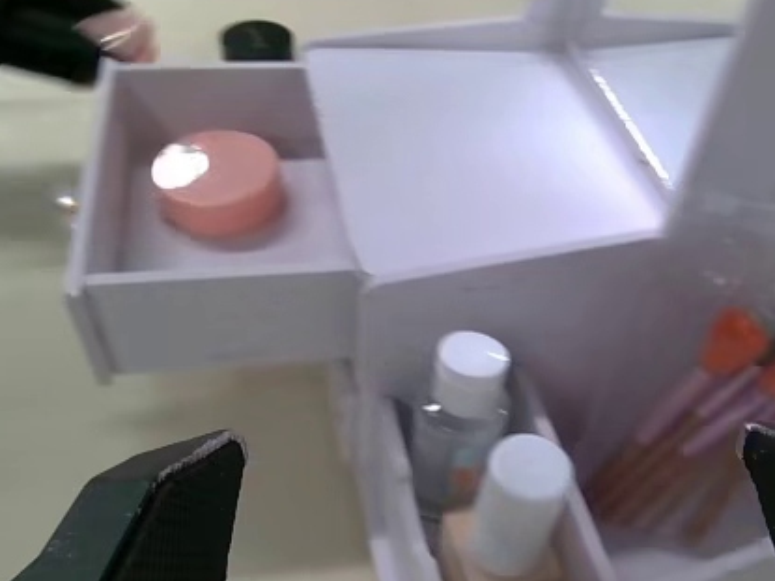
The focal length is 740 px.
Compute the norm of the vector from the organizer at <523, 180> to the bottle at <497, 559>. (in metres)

0.147m.

